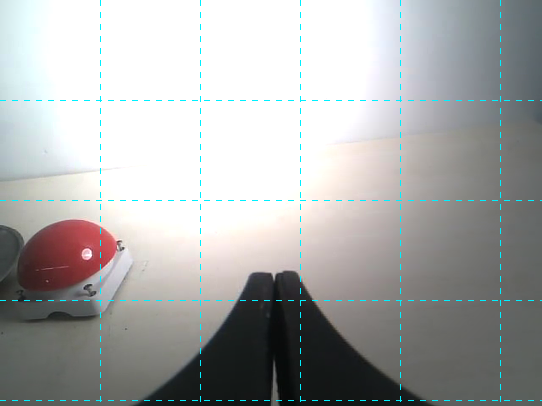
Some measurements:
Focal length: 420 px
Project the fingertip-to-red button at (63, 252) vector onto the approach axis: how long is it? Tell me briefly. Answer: That'd be 243 mm.
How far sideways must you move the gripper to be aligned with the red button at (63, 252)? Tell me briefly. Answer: Looks like 188 mm left.
